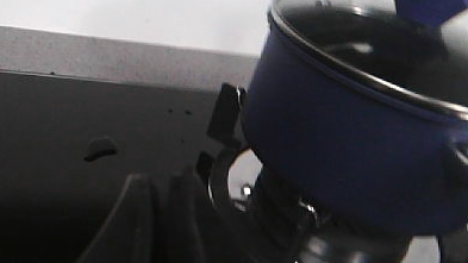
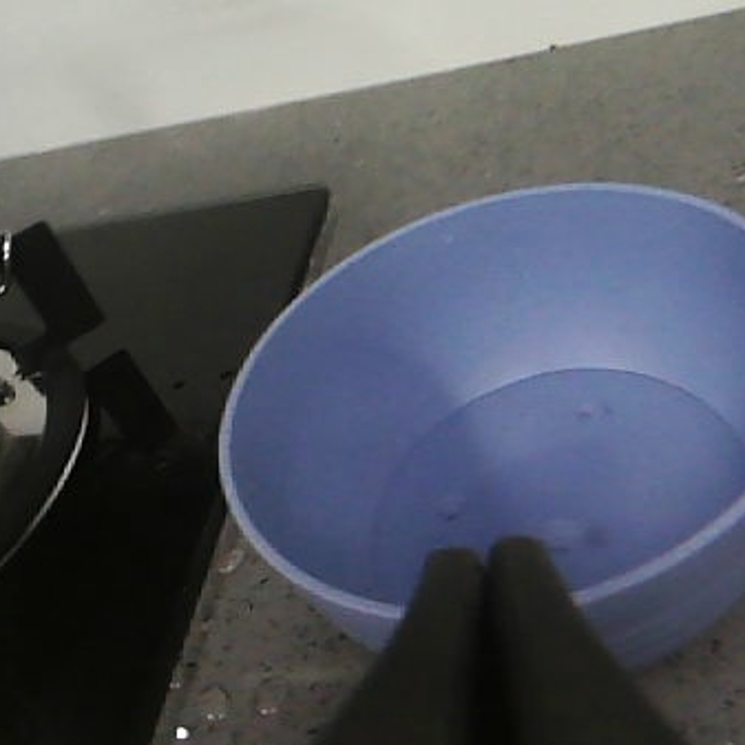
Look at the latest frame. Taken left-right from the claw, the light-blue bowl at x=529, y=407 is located 0.5 inches to the right.
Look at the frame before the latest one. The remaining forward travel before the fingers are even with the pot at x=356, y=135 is 6.7 inches.
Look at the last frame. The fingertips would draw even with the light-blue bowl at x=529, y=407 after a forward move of 8.0 inches.
